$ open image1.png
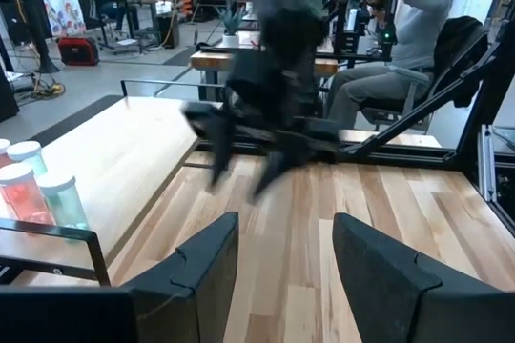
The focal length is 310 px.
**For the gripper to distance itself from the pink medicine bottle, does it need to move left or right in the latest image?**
right

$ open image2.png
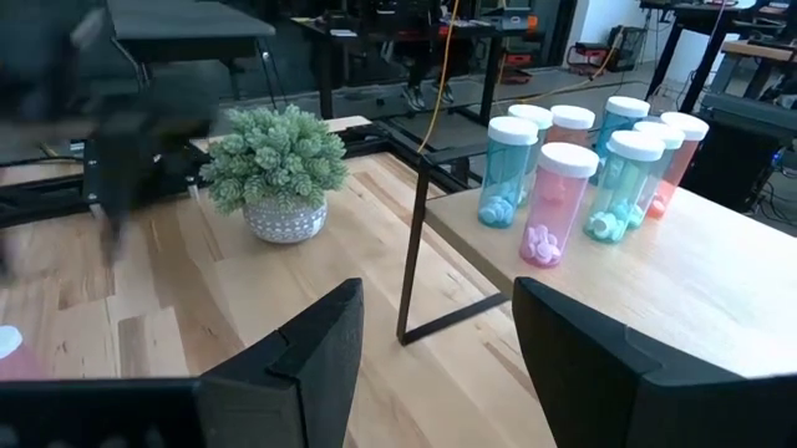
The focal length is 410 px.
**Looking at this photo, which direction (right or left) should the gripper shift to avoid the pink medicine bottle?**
left

